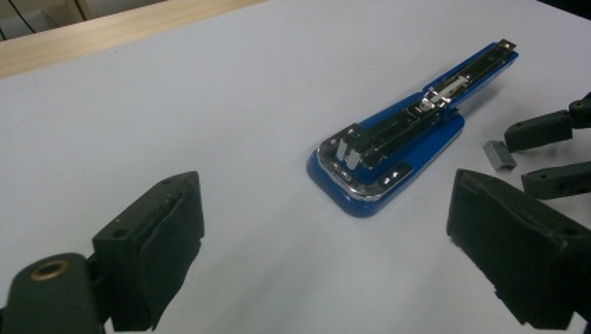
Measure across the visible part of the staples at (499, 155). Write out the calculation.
Real size ≈ 2.4 cm
Edges: (490, 141), (507, 169)
Size in pixels = √((507 − 490)² + (169 − 141)²) = 33 px
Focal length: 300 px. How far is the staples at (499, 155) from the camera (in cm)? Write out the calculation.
Distance from the camera = focal length × real size ÷ size in pixels = 300 × 2.4 ÷ 33 = 21.8 cm
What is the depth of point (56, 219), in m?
0.17
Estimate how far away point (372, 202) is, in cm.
18.7
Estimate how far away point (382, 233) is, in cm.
18.5
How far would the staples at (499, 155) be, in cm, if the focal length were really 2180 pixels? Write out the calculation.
Distance from the camera = focal length × real size ÷ size in pixels = 2180 × 2.4 ÷ 33 = 158.5 cm
